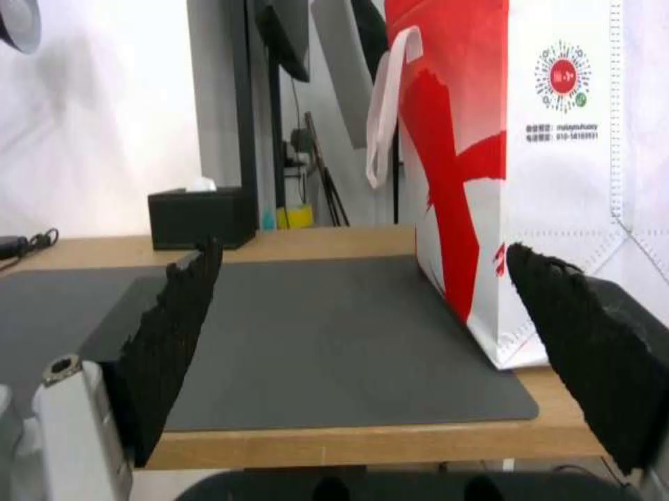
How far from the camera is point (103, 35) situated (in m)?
0.83

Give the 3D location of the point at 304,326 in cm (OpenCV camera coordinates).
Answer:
(-3.9, 6.6, 40.3)

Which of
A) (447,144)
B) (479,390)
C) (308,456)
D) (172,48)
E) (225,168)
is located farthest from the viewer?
(225,168)

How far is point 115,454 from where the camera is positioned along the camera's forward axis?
66 mm

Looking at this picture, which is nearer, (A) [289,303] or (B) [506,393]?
(B) [506,393]

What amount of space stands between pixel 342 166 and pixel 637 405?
113.26 inches

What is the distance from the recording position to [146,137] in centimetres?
86.7

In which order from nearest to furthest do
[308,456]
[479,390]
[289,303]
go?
[308,456], [479,390], [289,303]

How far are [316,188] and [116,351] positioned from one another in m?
2.71

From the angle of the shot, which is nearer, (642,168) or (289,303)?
(642,168)

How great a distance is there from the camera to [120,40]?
0.83m

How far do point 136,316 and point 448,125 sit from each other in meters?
0.30

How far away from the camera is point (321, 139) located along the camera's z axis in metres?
2.85

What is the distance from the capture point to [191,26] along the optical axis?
0.83 meters

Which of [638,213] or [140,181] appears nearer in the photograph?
[638,213]

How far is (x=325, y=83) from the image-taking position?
2.76 meters

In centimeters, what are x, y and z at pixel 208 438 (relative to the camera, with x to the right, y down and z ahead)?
(-9.8, 10.6, 25.9)

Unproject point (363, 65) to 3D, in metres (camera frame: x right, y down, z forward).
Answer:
(0.132, -0.705, 1.704)

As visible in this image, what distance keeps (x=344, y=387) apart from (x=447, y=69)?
0.781ft

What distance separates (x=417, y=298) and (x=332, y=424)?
0.23m

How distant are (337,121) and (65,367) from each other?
2.88m

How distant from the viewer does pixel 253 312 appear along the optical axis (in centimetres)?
44.5

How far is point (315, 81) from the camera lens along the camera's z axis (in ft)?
9.05
